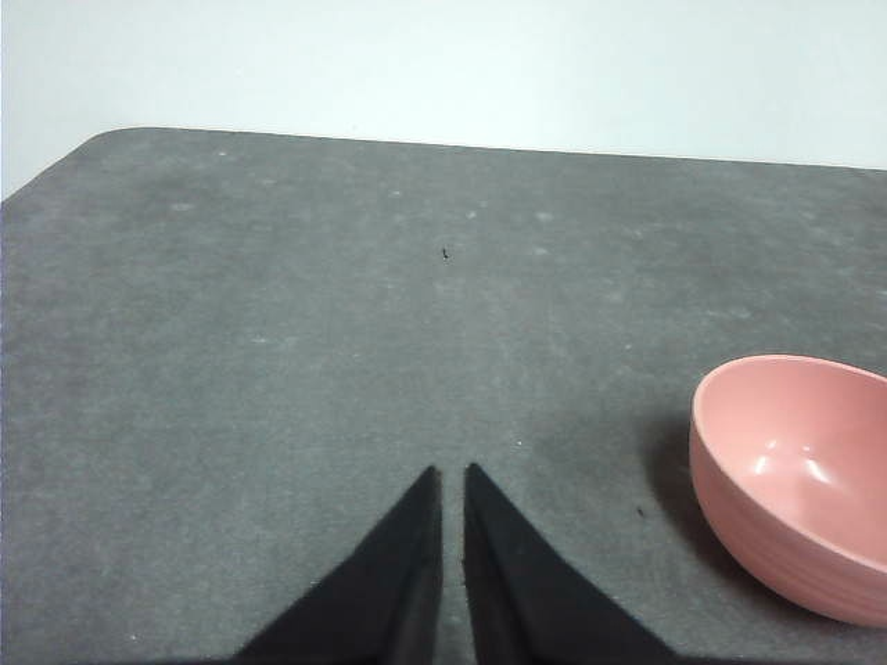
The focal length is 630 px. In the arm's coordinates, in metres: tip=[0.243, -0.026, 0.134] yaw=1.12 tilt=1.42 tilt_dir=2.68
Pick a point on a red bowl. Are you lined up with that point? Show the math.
Red bowl: pixel (798, 478)
Going straight down, the gripper lands: below the image
Gap right in the image ≈ 0.164 m
Gap up in the image ≈ 0.127 m
Image right, in the arm's axes = (cos(yaw), sin(yaw)) = (cos(1.12), sin(1.12)) = (0.436, 0.900)
Image up, in the arm's axes = (-sin(yaw), cos(yaw)) = (-0.900, 0.436)
Move = gap right × image right + gap up × image up = 0.164 × (0.436, 0.900) + 0.127 × (-0.900, 0.436) = (-0.043, 0.203) m
Goal = tip + move = (0.243, -0.026) + (-0.043, 0.203) = (0.200, 0.177) m
Distance to move = √((-0.043)² + 0.203²) = 0.208 m
Lined up (within 0.02 m)? 0.208 ≥ 0.02, so no
